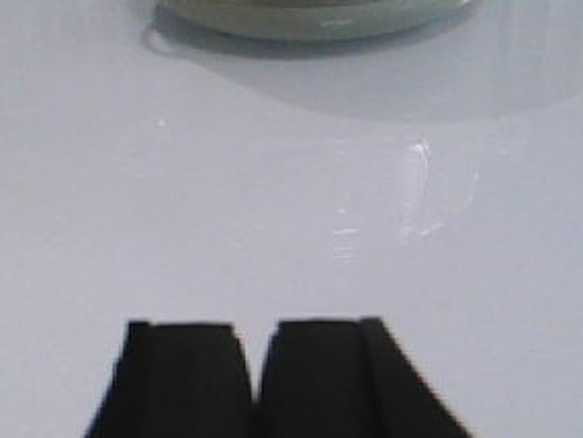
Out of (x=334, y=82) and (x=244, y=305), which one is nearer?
(x=244, y=305)

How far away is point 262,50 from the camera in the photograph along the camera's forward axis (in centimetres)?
62.0

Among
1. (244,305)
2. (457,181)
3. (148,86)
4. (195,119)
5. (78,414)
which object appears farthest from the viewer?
(148,86)

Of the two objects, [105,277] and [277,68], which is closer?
[105,277]

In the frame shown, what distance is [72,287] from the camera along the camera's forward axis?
422 millimetres

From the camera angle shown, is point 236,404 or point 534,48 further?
point 534,48

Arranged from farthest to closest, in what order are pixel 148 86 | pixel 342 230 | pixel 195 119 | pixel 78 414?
pixel 148 86, pixel 195 119, pixel 342 230, pixel 78 414

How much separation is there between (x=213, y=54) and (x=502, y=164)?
0.691 feet

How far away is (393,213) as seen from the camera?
1.496ft

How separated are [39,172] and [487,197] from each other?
220 mm

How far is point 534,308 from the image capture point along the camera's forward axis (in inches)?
15.67

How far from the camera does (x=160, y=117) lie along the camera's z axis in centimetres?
54.7

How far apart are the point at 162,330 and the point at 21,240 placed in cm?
35.6

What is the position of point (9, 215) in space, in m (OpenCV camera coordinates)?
(-0.132, -0.001, 0.469)

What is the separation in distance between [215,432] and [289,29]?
506 millimetres

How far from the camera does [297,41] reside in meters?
0.63

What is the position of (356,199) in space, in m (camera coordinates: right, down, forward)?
(0.030, -0.009, 0.467)

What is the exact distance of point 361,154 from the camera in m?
0.51

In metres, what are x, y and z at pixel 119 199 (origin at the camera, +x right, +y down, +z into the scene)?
(-0.082, -0.009, 0.477)

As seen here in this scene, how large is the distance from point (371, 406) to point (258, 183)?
386 millimetres

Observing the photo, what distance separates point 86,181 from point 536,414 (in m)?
0.24

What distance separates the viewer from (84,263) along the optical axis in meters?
0.44

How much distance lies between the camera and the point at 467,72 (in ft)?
1.92
